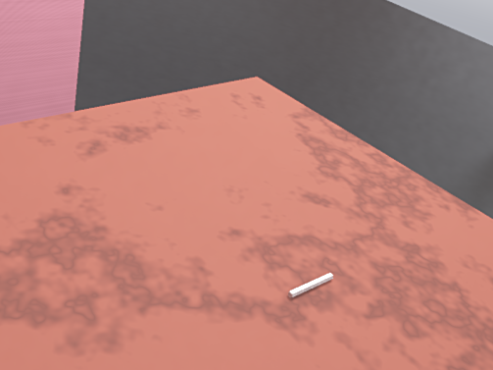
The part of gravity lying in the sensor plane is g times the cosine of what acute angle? 32°
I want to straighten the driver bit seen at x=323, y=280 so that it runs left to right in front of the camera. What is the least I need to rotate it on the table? 40°
